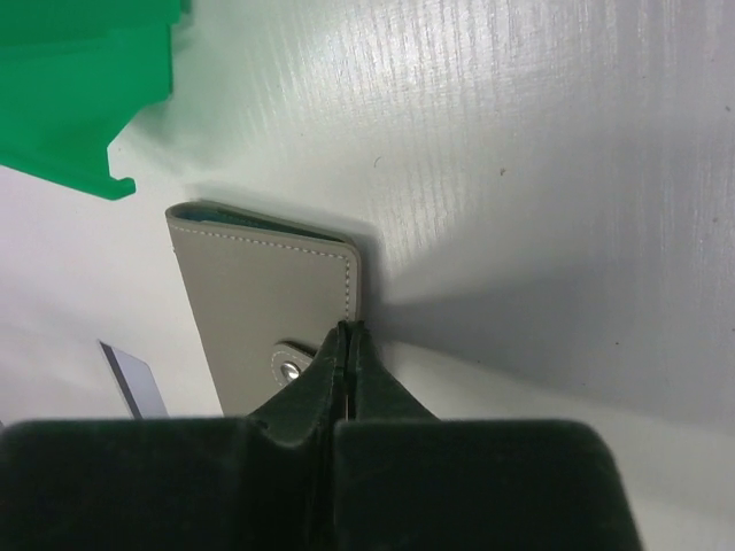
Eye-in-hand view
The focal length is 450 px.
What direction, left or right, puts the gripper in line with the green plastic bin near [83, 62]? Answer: left
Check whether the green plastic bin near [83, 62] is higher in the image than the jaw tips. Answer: yep
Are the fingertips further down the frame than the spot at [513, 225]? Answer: yep
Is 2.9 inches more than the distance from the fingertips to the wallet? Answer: yep
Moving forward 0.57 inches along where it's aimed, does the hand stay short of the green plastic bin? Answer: yep
